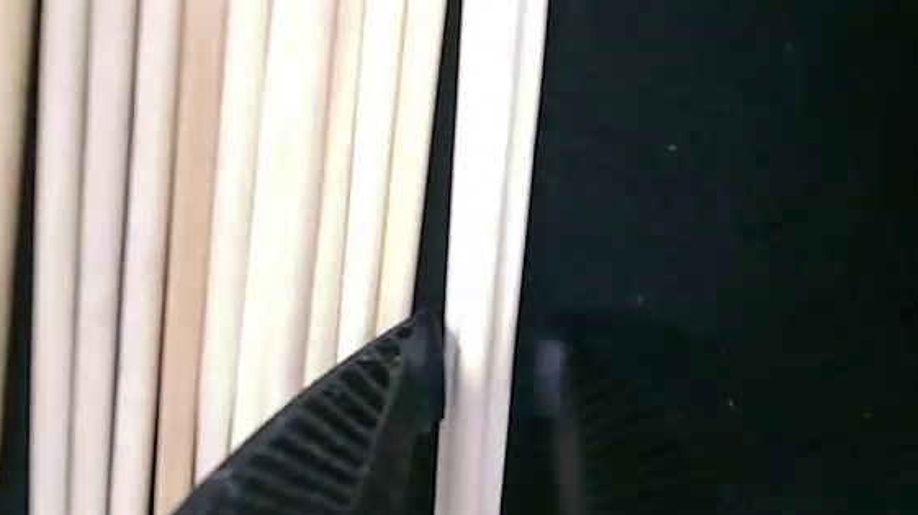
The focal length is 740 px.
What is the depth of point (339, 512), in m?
0.09
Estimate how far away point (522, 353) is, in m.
0.12
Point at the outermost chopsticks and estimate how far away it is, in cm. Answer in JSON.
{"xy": [503, 103], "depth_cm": 10.9}
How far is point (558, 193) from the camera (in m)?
0.12
